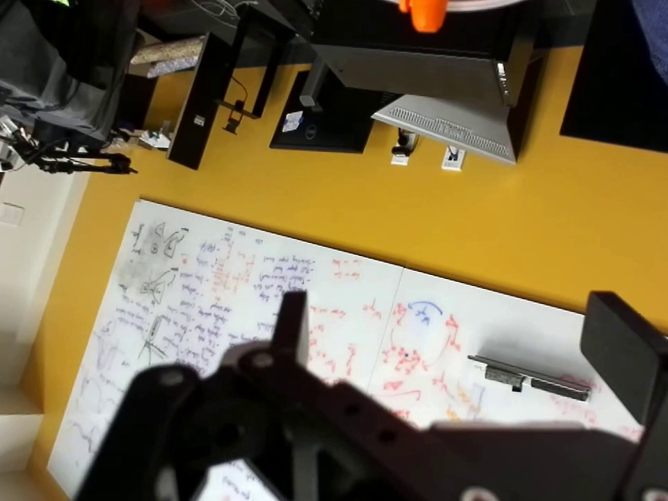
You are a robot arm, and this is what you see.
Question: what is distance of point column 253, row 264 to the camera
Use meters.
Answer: The depth is 2.395 meters.

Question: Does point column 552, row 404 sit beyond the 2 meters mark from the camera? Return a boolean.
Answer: False

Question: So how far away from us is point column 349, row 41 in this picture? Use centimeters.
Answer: Roughly 116.0 centimeters.

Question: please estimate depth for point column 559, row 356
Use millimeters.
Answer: Close to 1394 millimeters.

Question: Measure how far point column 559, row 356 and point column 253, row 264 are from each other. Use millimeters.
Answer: 1431 millimeters or so.

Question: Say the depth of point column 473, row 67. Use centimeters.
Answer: Depth: 102.7 centimeters.

